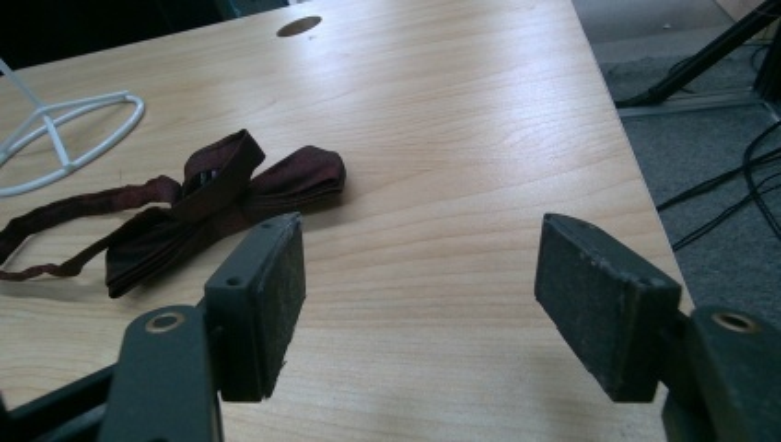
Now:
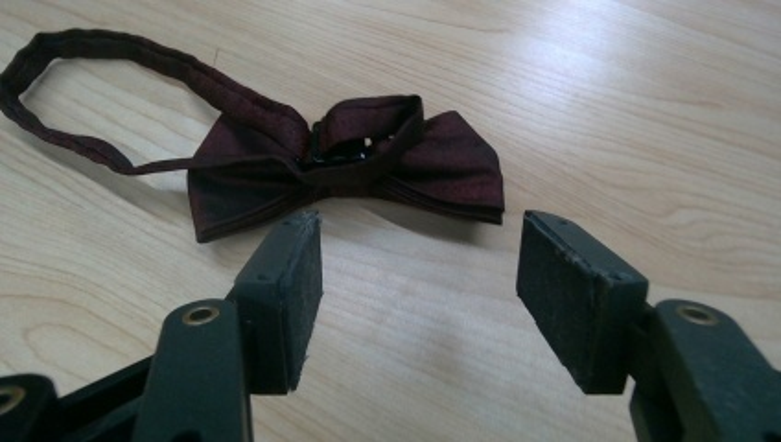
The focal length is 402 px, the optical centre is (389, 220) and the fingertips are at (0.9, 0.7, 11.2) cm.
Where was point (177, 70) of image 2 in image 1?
[108, 205]
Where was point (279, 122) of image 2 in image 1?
[155, 188]
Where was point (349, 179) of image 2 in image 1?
[211, 203]
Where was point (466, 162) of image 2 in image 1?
[311, 165]
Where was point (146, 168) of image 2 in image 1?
[77, 262]
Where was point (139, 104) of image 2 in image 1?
[84, 239]
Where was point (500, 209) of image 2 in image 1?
[338, 181]
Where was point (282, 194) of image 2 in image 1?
[173, 239]
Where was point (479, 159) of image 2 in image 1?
[321, 159]
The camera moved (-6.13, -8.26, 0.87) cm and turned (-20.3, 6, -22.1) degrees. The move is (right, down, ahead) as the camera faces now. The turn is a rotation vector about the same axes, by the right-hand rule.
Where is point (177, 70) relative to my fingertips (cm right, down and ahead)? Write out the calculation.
Match in image 1: (108, 205)
Lens distortion: small
With the camera's turn undone = (108, 205) rotated by (20.3, -6, 22.1) degrees = (58, -97)
Shift in y = -97 - 70 = -167 px
Pixels from centre = -97 - 220 = -317 px
Depth = (focal length × move down - pixels from centre × move ahead) / shift = (402 × (-8.26) - (-317) × 0.87) / (-167) = (-3320.52 - (-275.79)) / (-167) = -3044.73 / (-167) = 18.2 cm
Right of the camera = (x - centre x) × depth / focal length = (177 - 389) × 18.2 / 402 = -9.6 cm
Down from the camera = (y - centre y) × depth / focal length = (70 - 220) × 18.2 / 402 = -6.8 cm
From the fingertips = (right, down, depth) - fingertips = (-9.6, -6.8, 18.2) - (0.9, 0.7, 11.2) = (-10.5, -7.5, 7.0) cm
Between the fingers? no
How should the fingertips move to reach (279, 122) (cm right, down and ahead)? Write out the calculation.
Match in image 1: (155, 188)
Lens distortion: small
With the camera's turn undone = (155, 188) rotated by (20.3, -6, 22.1) degrees = (122, -92)
Shift in y = -92 - 122 = -214 px
Pixels from centre = -92 - 220 = -312 px
Depth = (focal length × move down - pixels from centre × move ahead) / shift = (402 × (-8.26) - (-312) × 0.87) / (-214) = (-3320.52 - (-271.44)) / (-214) = -3049.08 / (-214) = 14.2 cm
Right of the camera = (x - centre x) × depth / focal length = (279 - 389) × 14.2 / 402 = -3.9 cm
Down from the camera = (y - centre y) × depth / focal length = (122 - 220) × 14.2 / 402 = -3.5 cm
From the fingertips = (right, down, depth) - fingertips = (-3.9, -3.5, 14.2) - (0.9, 0.7, 11.2) = (-4.8, -4.2, 3.0) cm
Between the fingers? no
